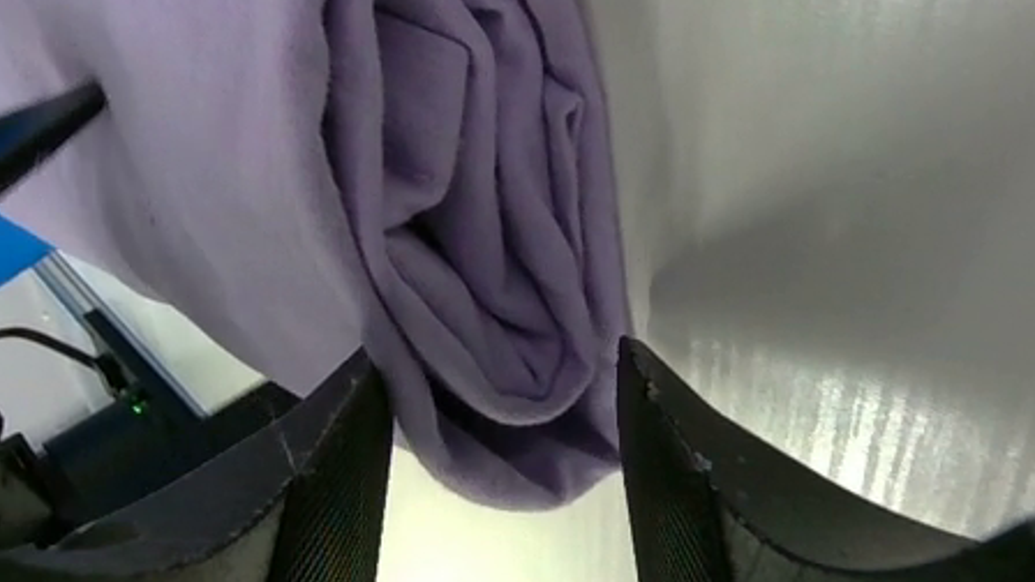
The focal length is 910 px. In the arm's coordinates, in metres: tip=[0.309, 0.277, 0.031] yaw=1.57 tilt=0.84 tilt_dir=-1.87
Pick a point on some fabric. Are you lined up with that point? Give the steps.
Fabric: pixel (350, 144)
Where the gripper would land if lowered straight down: (501, 359)
Gap right in the image ≈ -0.022 m
Gap up in the image ≈ 0.036 m
Image right, in the arm's axes = (cos(yaw), sin(yaw)) = (cos(1.57), sin(1.57)) = (0.001, 1.000)
Image up, in the arm's axes = (-sin(yaw), cos(yaw)) = (-1.000, 0.001)
Move = gap right * image right + gap up * image up = -0.022 * (0.001, 1.000) + 0.036 * (-1.000, 0.001) = (-0.036, -0.022) m
New position = tip + move = (0.309, 0.277) + (-0.036, -0.022) = (0.273, 0.255) m
Distance to move = sqrt((-0.036)^2 + (-0.022)^2) = 0.042 m
Lined up (within 0.02 m)? 0.042 >= 0.02, so no
